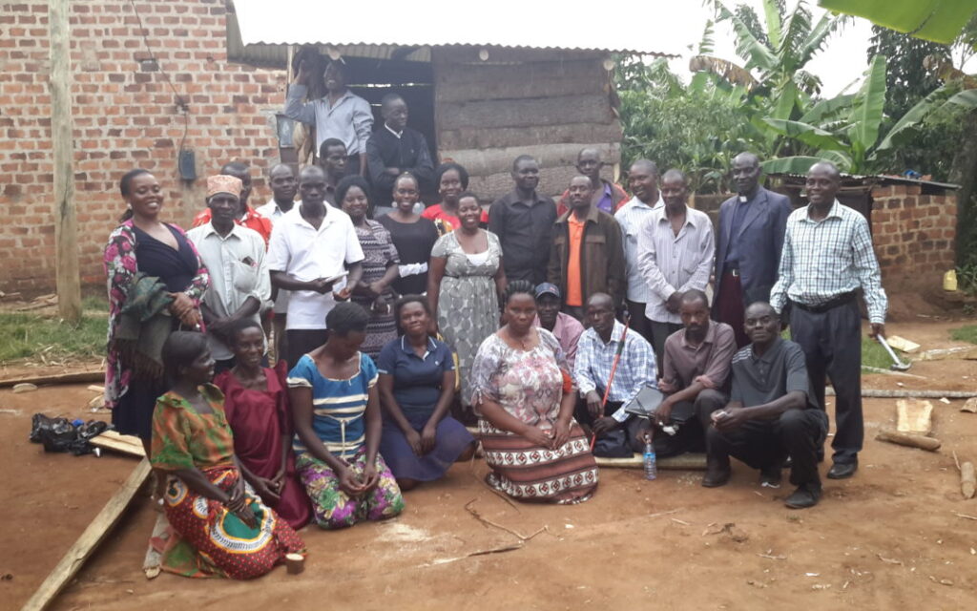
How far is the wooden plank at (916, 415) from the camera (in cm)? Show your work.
Edge pixels: (896, 417), (932, 417)
Real size ≈ 27.5 cm
Size in pixels = 932 - 896 = 36 px
Focal length ≈ 950 px
Distance = focal length * real size / size in pixels = 950 * 27.5 / 36 = 725.7 cm
